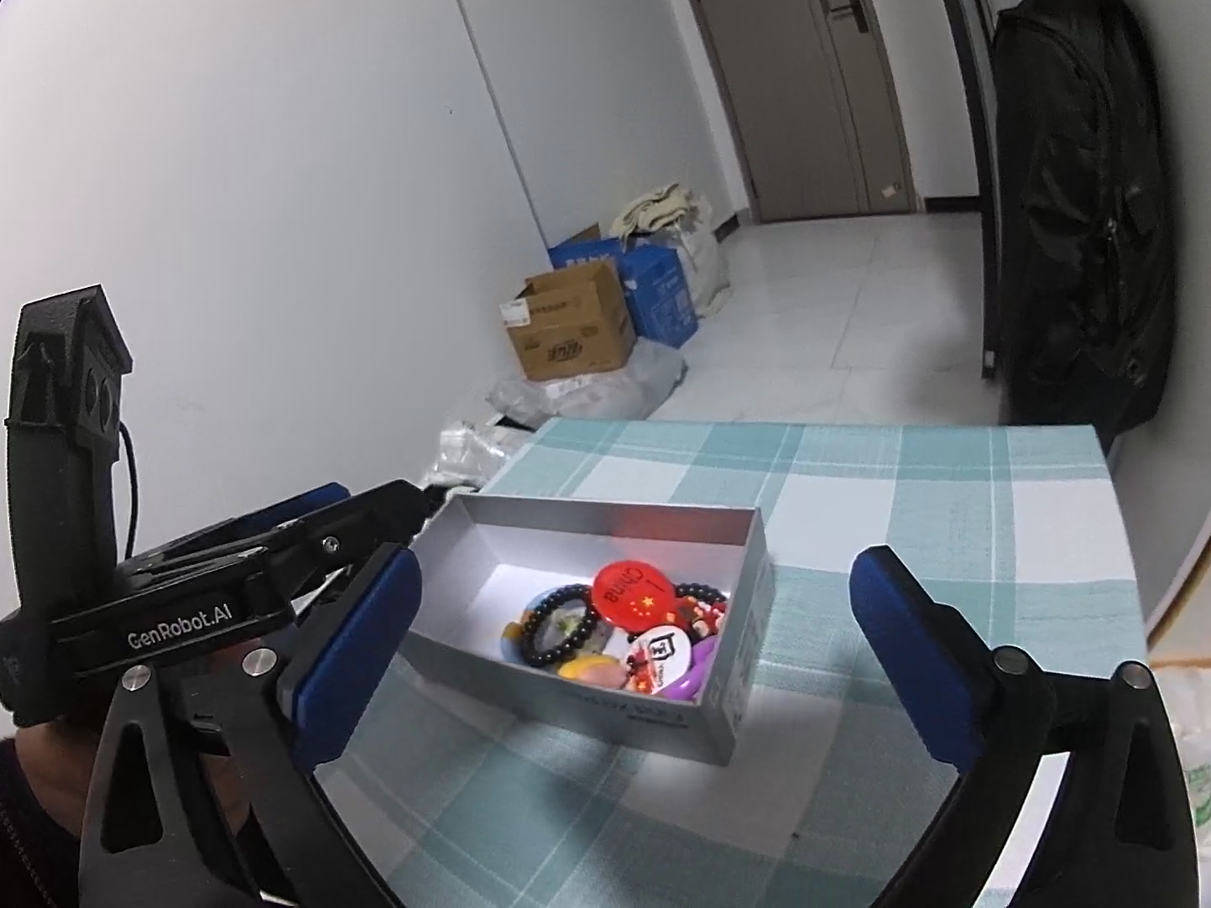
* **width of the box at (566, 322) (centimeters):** 28.8
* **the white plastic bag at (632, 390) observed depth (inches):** 46.8
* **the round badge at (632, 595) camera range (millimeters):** 240
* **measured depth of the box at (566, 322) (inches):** 46.5
